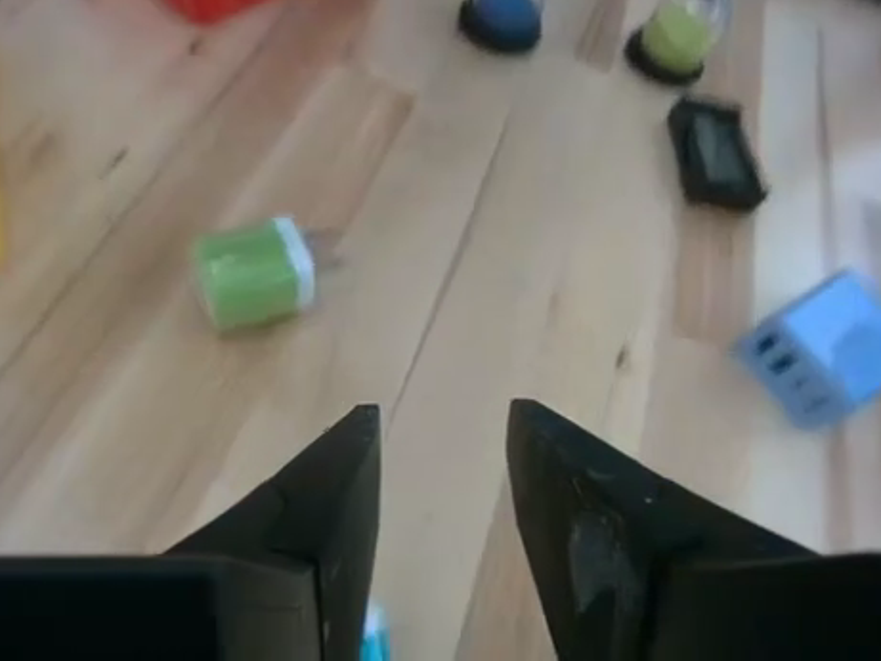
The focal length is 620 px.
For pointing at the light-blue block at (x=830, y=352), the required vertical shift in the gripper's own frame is down.
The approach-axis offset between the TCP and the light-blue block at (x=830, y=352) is 12.1 cm.
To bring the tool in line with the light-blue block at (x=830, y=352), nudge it right.
